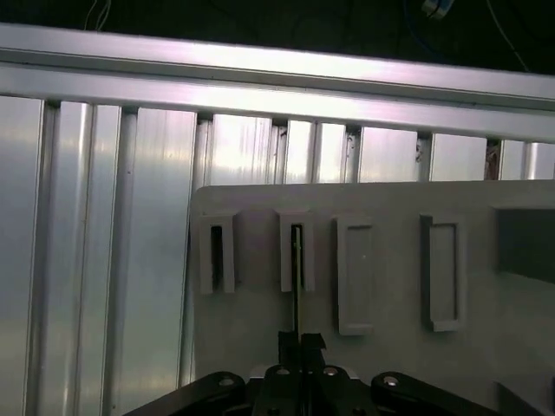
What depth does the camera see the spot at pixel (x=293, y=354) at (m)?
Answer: 0.136m or so.
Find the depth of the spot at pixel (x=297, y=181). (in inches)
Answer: 7.3in from the camera.
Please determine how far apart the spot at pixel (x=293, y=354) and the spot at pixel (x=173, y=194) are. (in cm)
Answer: It's about 10.2cm.
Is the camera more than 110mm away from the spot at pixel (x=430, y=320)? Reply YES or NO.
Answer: YES
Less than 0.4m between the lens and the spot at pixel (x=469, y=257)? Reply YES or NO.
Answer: YES
